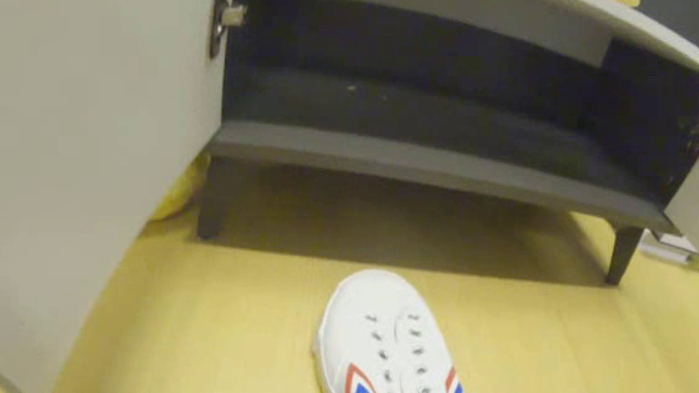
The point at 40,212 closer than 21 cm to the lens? yes
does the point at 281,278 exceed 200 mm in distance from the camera yes
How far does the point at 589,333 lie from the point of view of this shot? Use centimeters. approx. 34.1 cm
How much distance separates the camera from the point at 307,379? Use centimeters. approx. 26.7 cm
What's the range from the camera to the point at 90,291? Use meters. approx. 0.145 m
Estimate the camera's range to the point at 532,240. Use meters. approx. 0.478 m
